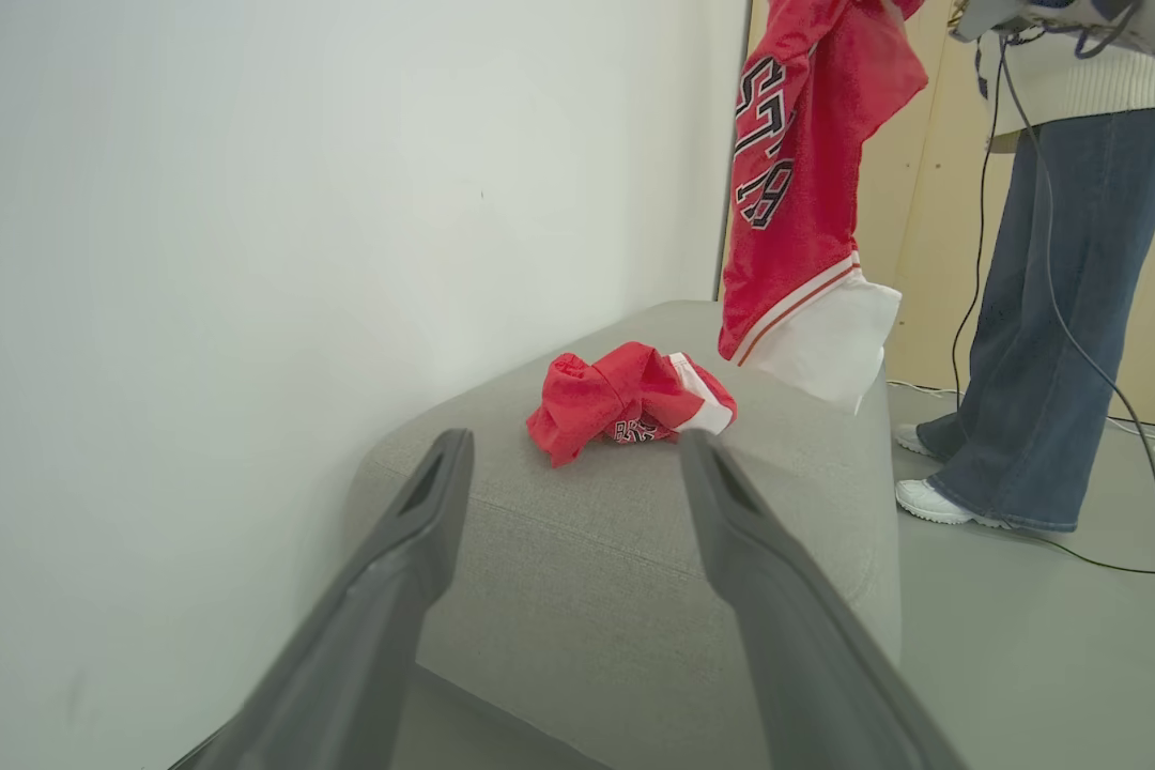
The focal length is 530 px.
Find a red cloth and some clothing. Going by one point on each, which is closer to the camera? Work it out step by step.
Red cloth: pixel (631, 399), depth ≈ 47.1 cm
Clothing: pixel (1035, 402), depth ≈ 86.2 cm
Comparison: 47.1 < 86.2
Answer: red cloth
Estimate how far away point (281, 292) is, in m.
0.508
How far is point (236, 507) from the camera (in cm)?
51.4
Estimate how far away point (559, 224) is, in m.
0.901
